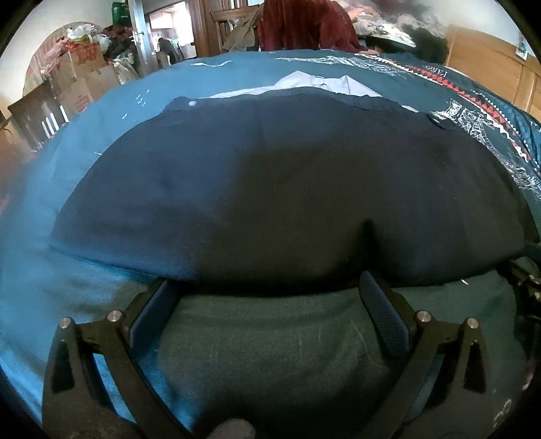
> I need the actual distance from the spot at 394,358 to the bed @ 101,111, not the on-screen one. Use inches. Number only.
21.6
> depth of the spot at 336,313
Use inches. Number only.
3.4
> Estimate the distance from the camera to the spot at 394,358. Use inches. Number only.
2.4
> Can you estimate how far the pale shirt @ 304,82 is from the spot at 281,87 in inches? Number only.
1.5
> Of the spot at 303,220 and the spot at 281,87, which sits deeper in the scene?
spot at 281,87
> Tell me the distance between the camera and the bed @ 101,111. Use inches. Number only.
11.7
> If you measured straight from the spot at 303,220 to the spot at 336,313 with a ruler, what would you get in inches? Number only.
1.8
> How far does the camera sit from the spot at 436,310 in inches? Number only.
3.0
